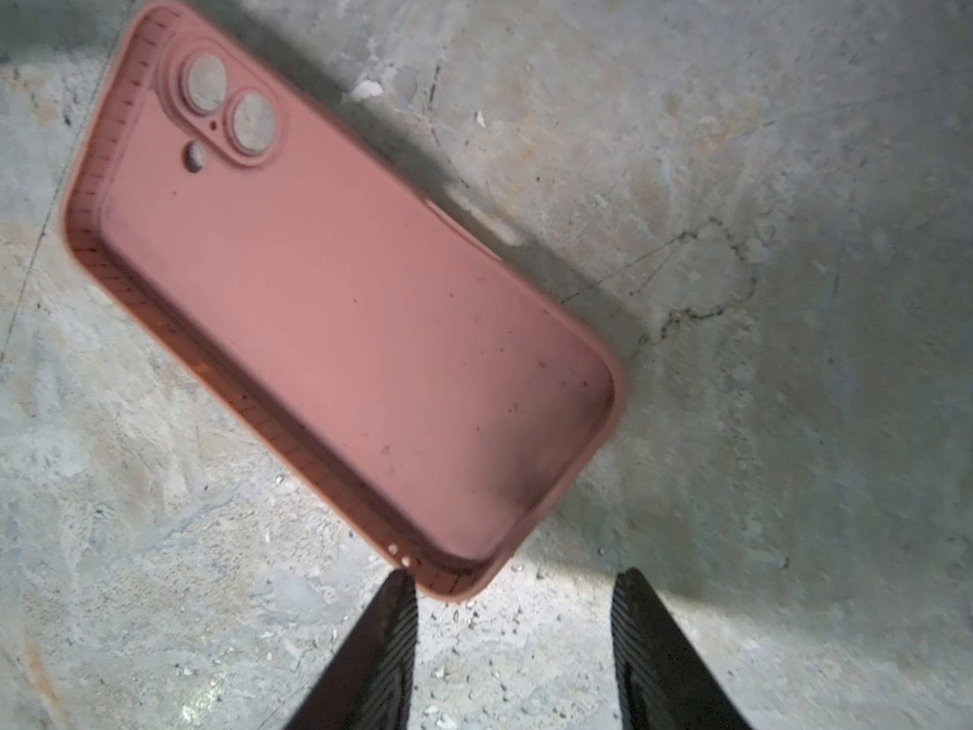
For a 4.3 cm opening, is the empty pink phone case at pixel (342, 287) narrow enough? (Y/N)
N.

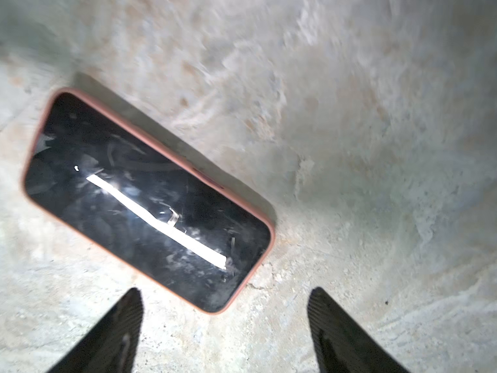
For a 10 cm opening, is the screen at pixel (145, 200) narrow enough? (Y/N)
Y.

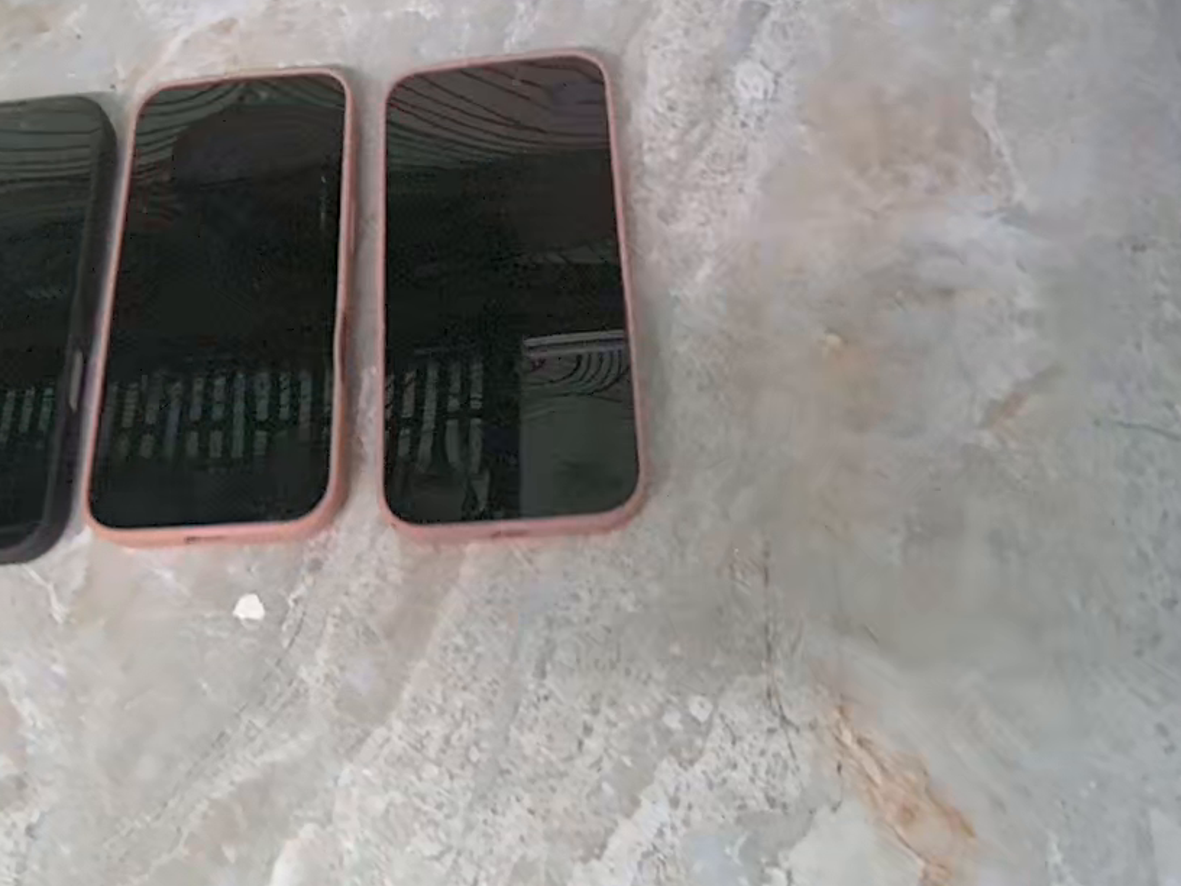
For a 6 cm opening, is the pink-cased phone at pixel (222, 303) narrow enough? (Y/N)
N.

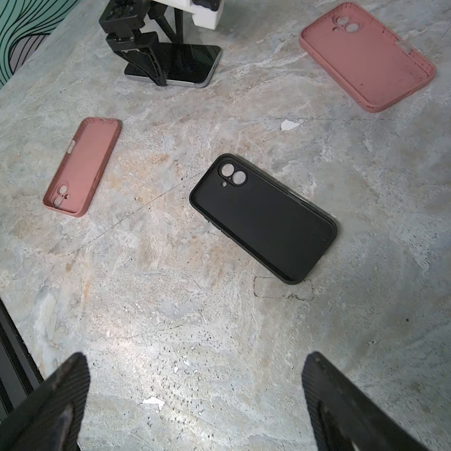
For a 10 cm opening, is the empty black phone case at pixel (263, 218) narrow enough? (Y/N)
Y.

